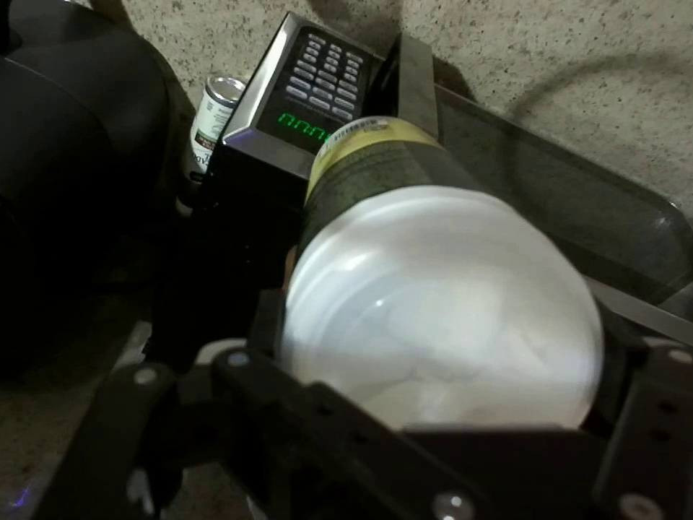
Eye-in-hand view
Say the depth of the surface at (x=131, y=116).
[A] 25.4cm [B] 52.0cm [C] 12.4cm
B
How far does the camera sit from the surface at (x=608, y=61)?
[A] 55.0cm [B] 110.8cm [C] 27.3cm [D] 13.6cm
A
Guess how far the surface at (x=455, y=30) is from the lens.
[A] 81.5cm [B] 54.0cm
B
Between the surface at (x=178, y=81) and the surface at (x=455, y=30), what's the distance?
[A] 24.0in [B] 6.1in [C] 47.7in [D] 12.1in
D
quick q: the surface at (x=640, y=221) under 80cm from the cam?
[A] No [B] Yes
B
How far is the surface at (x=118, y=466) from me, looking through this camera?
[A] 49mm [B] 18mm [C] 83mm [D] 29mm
C
